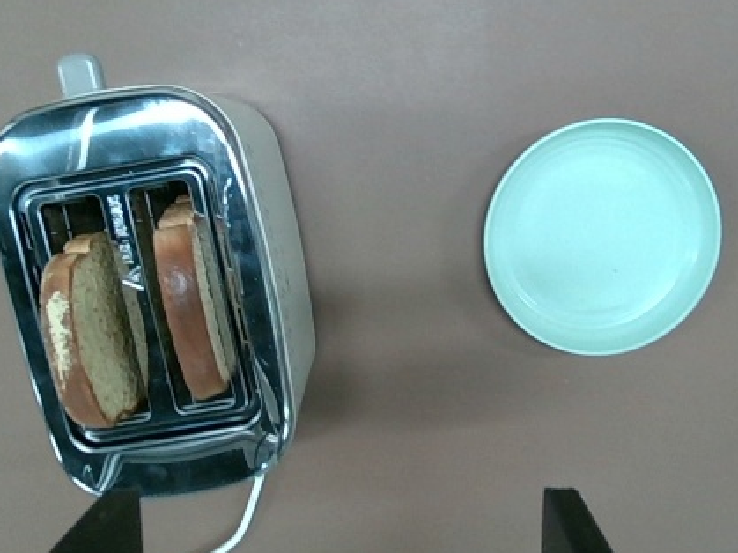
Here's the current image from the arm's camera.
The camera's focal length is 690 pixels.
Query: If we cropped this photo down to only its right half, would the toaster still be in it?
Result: No
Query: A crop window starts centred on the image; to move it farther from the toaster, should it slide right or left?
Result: Right
